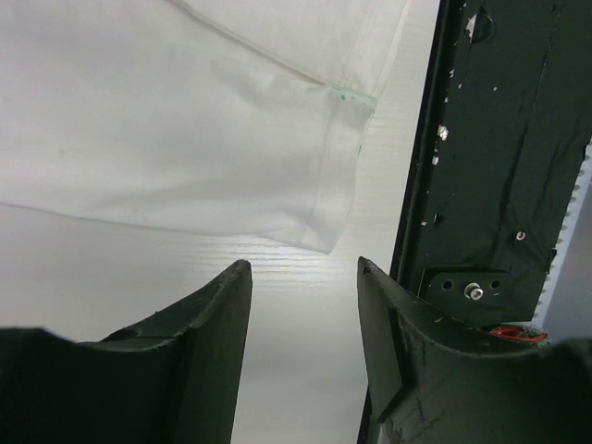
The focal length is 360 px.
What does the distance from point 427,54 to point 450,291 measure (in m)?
0.17

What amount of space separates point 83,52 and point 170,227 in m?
0.10

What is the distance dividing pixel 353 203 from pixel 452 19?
126 millimetres

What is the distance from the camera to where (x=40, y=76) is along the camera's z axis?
0.616ft

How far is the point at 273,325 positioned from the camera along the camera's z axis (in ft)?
0.86

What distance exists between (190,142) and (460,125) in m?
0.17

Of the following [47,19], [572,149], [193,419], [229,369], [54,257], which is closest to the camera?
[193,419]

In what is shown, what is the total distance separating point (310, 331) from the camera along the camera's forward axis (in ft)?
0.88

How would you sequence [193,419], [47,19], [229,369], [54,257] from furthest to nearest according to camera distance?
[54,257] > [47,19] > [229,369] > [193,419]

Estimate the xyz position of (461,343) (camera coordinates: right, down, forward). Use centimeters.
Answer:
(2.9, 2.2, 6.5)

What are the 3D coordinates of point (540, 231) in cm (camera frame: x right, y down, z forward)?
(18.0, 0.7, 26.9)

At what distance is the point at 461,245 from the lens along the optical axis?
0.866 feet

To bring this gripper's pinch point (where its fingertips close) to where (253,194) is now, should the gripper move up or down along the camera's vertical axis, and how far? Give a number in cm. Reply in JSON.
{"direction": "up", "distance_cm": 3.7}

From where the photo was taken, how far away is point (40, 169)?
0.662ft

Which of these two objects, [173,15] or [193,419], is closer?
[193,419]

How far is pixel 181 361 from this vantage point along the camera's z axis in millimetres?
66

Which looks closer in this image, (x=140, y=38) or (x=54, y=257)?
(x=140, y=38)

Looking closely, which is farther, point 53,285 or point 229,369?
point 53,285

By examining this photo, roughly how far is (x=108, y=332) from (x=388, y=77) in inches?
9.67

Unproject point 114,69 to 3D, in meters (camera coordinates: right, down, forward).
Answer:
(-0.101, -0.083, 0.193)

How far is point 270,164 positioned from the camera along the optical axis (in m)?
0.22

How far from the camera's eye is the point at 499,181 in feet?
0.83

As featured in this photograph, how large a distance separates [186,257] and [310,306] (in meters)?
0.09

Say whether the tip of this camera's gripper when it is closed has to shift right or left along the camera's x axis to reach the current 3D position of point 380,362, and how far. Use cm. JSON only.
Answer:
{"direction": "right", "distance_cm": 2.1}

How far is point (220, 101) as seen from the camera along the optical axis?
208 mm

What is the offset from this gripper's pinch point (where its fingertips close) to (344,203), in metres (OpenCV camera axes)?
(0.028, -0.032, 0.092)

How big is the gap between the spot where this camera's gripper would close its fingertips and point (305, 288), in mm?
110
